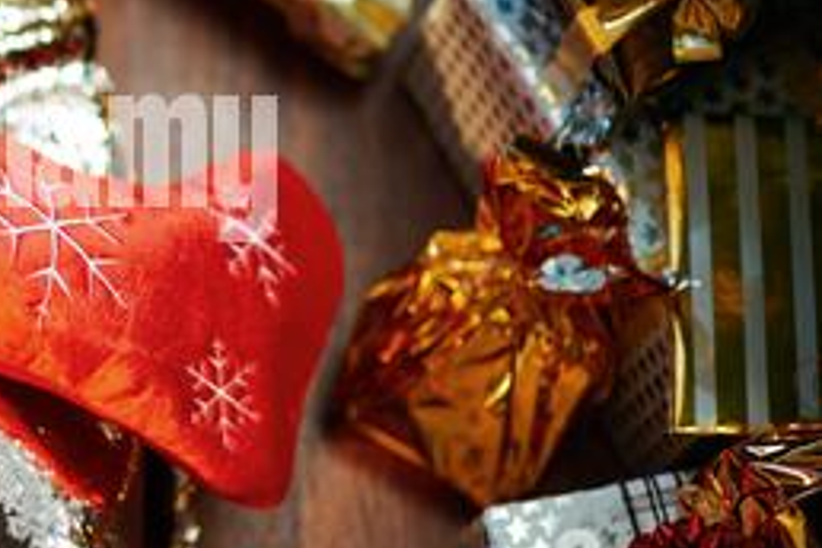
Give the depth of the gift box at 508,46 relative to the camera. I need it in m. Use a full sentence.
=> Along the camera's viewing axis, the gift box at 508,46 is 1.67 m out.
am i right that the red christmas stocking at 17,266 is further from camera than the shiny gold wrapping paper at 498,329
(yes/no)
=> no
So how far away from us is the point at 93,109 in this picture? I need it in m. Use a full sentence.
=> From the lens, the point at 93,109 is about 1.55 m away.
What's the z-distance of the point at 297,65 from the camera? I need it in m. Use a full sentence.
=> The range from the camera to the point at 297,65 is 1.88 m.
how far away is the point at 581,364 from the camera in this shot
I need it in m. Use a full sentence.
=> In this image, the depth of the point at 581,364 is roughly 1.68 m.
From this vantage point, how far off is the point at 183,138? I need it in m. Use a full sentence.
=> The point at 183,138 appears at a camera distance of 1.80 m.
Say how far the shiny gold wrapping paper at 498,329 is from the point at 297,65. I need it in m. Use a full sentence.
=> Going straight from the shiny gold wrapping paper at 498,329 to the point at 297,65 covers 0.30 m.
Measure the red christmas stocking at 17,266 to the gift box at 508,46, straight line. I need it in m. Use a full sentence.
=> The red christmas stocking at 17,266 and the gift box at 508,46 are 0.45 m apart.
